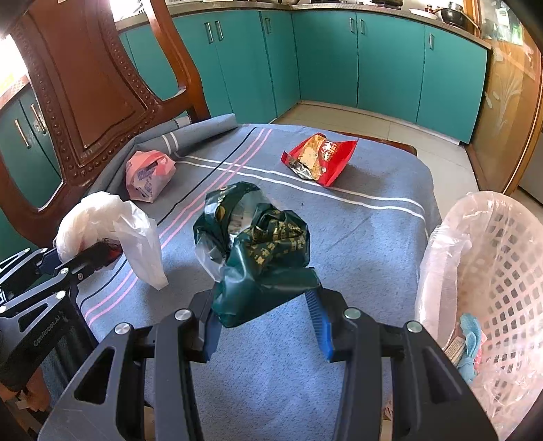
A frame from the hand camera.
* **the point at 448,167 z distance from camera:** 0.852 metres
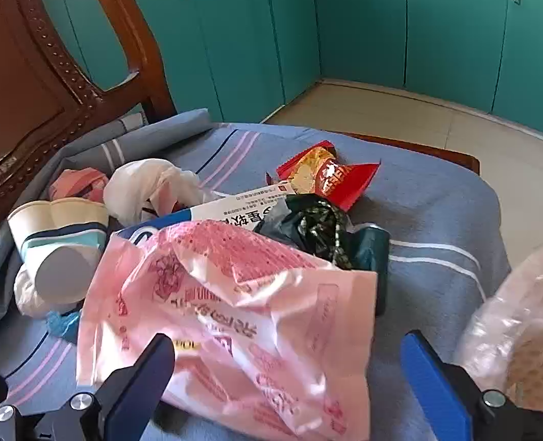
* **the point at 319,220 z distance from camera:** 0.160 metres
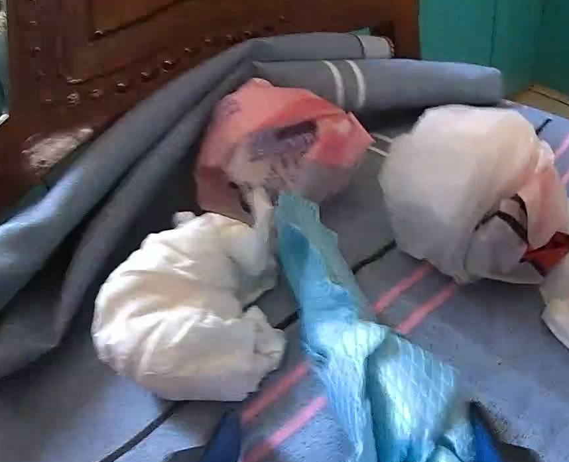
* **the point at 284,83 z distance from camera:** 0.212 metres
